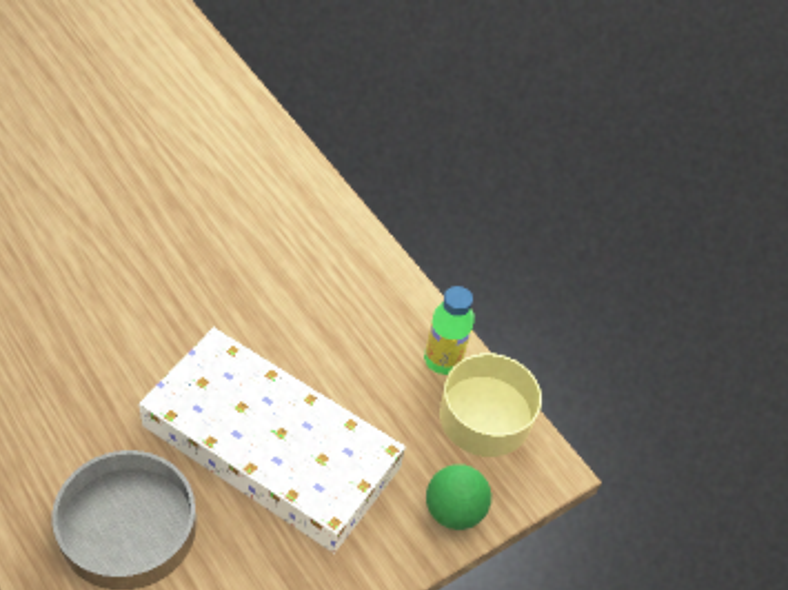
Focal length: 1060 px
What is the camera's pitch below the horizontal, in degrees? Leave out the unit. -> 51
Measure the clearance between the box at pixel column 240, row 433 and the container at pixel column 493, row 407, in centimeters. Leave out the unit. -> 6.6
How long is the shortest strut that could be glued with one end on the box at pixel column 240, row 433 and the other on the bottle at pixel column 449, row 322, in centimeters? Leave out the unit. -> 12.7
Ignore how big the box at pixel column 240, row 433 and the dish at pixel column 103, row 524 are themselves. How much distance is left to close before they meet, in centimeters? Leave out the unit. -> 3.0
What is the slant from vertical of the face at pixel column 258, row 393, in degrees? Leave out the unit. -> 90
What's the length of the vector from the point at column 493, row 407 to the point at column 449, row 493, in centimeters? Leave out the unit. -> 16.3
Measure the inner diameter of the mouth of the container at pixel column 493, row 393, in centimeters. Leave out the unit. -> 10.1
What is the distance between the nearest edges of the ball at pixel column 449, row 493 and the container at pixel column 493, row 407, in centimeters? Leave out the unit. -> 4.0
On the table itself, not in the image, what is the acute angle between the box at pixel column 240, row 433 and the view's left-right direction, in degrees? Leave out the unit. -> 33
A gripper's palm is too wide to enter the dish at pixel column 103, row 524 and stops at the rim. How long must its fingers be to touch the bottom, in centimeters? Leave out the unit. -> 3.1
